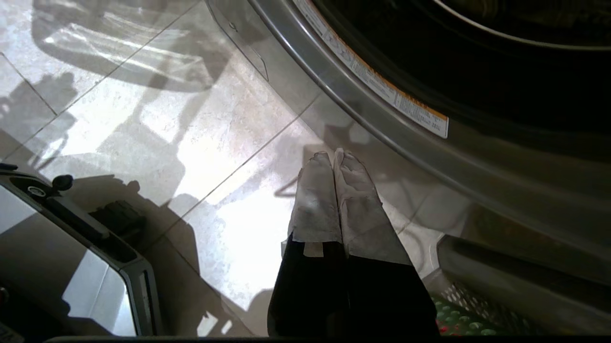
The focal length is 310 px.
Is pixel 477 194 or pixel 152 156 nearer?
pixel 477 194

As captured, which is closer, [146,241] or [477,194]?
[477,194]

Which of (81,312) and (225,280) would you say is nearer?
(81,312)

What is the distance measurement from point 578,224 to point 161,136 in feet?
2.294

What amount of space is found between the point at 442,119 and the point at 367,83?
0.101 meters

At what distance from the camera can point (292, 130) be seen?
693mm

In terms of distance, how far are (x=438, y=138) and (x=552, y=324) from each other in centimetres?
29.1

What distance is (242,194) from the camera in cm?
67.9

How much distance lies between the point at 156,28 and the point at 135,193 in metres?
0.371

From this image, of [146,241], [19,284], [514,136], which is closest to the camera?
[514,136]

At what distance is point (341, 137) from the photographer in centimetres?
53.7

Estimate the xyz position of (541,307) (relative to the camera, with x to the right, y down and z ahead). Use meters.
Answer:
(0.310, 0.182, 0.402)

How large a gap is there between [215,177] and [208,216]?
0.084m

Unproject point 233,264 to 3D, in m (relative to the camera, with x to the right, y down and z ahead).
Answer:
(-0.158, 0.203, 0.669)

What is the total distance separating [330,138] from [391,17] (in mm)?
301

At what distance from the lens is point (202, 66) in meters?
0.692

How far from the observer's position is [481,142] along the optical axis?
298mm

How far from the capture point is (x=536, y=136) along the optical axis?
0.243 m

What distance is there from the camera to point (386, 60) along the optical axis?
1.064ft

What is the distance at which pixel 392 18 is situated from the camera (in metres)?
0.331

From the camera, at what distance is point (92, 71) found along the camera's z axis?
0.680 metres

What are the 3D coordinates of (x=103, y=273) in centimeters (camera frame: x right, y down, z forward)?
(-27.3, 13.9, 41.3)

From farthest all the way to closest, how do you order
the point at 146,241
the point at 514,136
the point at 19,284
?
the point at 146,241, the point at 19,284, the point at 514,136
